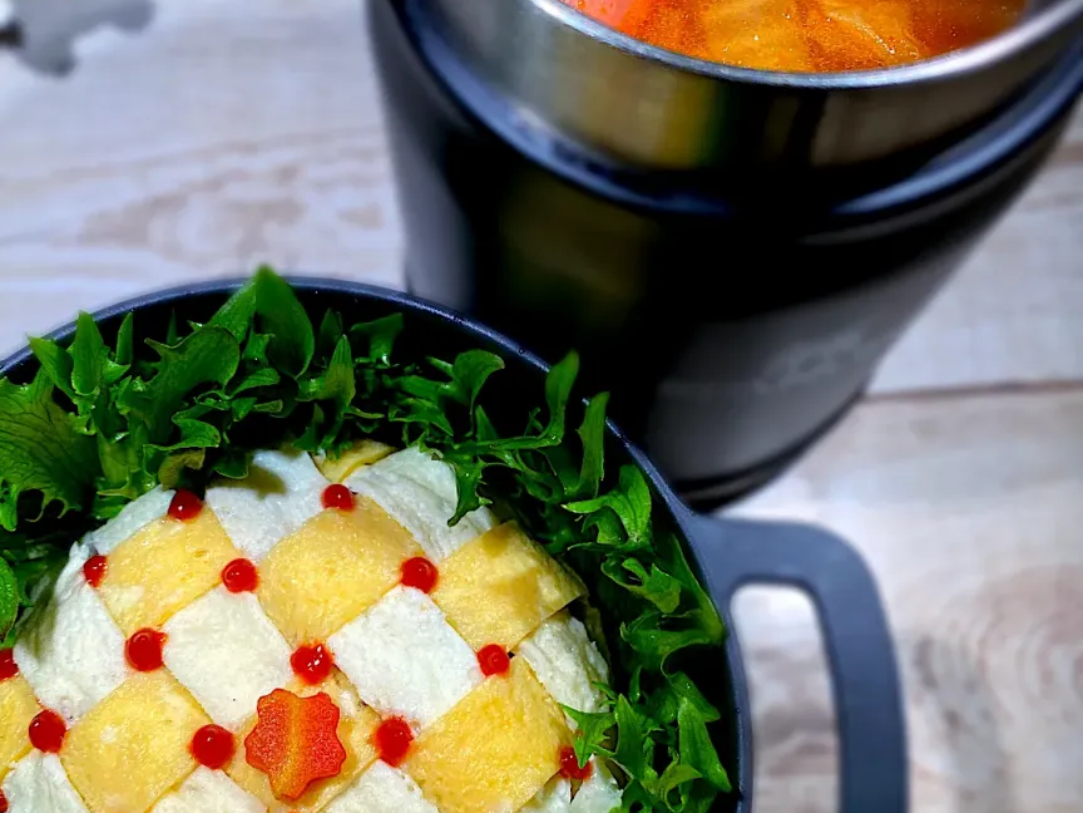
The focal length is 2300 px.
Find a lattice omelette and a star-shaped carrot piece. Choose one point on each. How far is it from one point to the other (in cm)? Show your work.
Lattice omelette: pixel (287, 767), depth ≈ 30.5 cm
Star-shaped carrot piece: pixel (296, 740), depth ≈ 30.6 cm
Difference in the image plane ≈ 0.3 cm
Depth difference = 30.6 - 30.5 = 0.1 cm
Total distance = sqrt(difference in the image plane^2 + depth difference^2) = sqrt(0.3^2 + 0.1^2) = 0.3 cm
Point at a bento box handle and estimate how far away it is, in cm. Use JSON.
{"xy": [855, 727], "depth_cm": 38.0}
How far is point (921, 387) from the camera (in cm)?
44.1
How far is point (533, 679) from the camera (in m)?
0.321
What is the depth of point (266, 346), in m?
0.325
